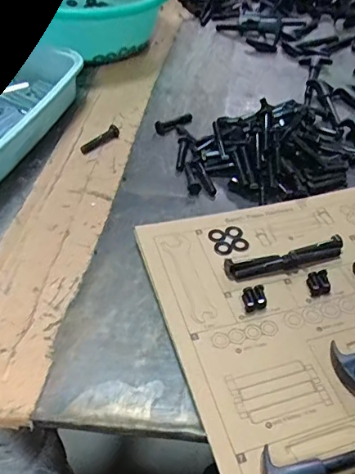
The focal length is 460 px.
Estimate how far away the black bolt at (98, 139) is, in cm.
61.1
